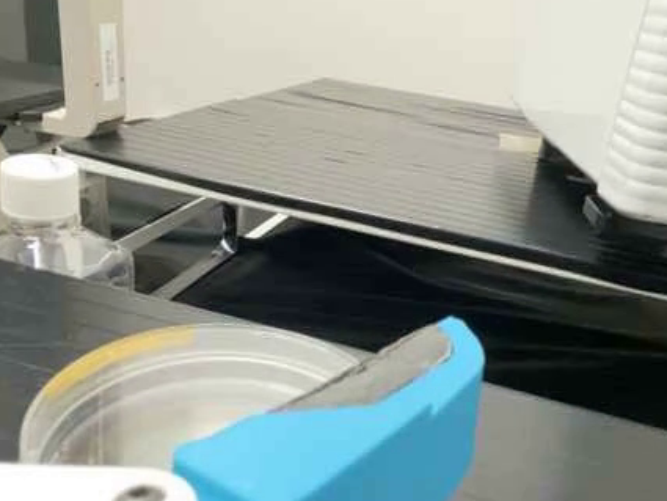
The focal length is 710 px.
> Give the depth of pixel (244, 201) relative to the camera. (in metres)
I'd say 0.435 m.
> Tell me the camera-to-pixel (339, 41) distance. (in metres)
1.136 m from the camera.
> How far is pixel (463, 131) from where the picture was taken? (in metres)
I'd estimate 0.719 m.
